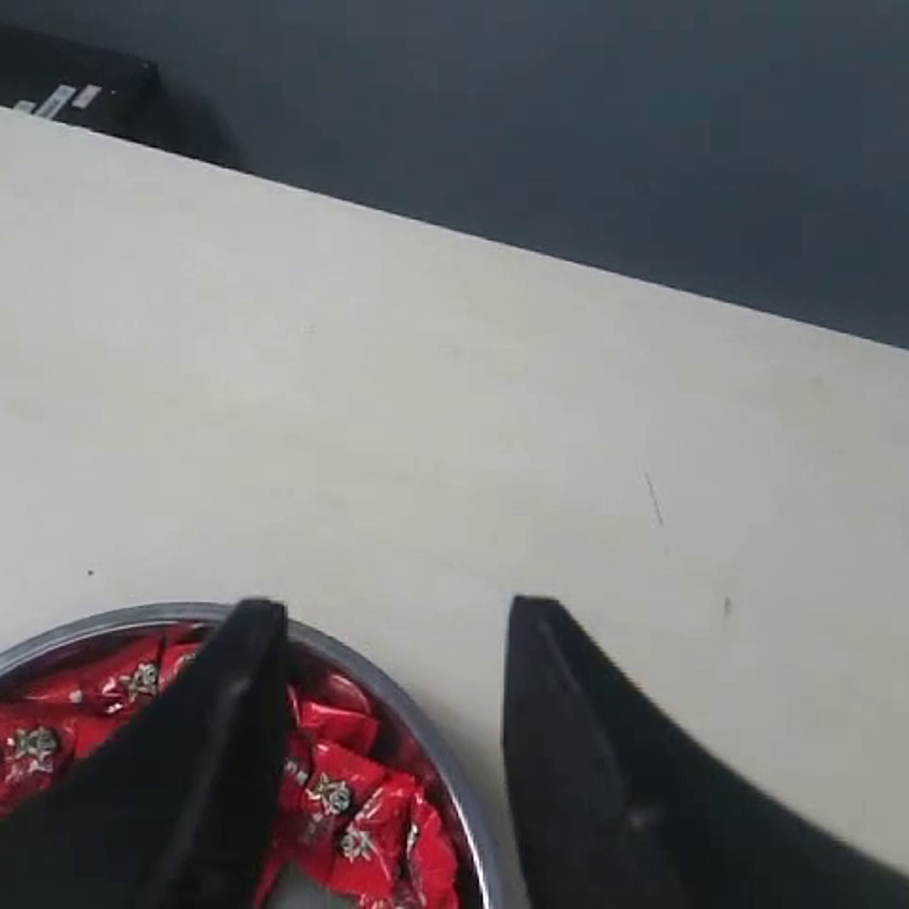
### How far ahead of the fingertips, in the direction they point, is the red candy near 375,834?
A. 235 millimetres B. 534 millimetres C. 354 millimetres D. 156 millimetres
D.

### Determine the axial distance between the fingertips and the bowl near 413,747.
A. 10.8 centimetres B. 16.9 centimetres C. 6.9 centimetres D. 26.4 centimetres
B.

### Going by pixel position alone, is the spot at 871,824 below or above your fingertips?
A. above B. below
B.

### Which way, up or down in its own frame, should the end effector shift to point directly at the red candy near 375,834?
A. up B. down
B.

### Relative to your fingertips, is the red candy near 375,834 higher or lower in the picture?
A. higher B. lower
B.

